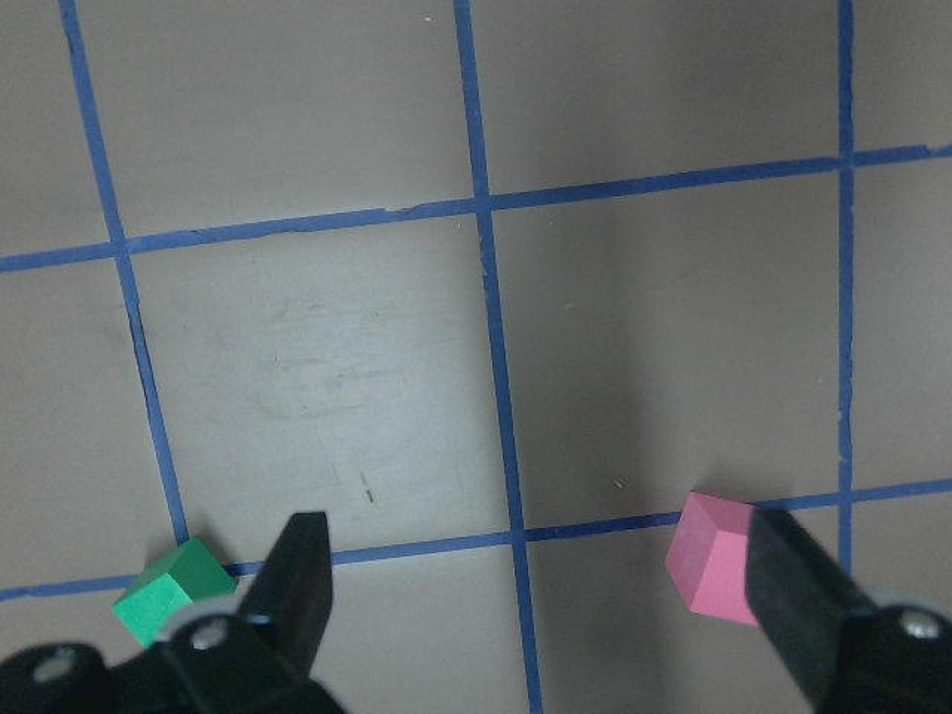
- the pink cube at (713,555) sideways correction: right by 5.0 in
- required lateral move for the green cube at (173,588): left
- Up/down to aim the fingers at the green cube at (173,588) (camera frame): down
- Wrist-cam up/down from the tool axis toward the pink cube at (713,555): down
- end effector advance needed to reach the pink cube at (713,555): 10.4 in
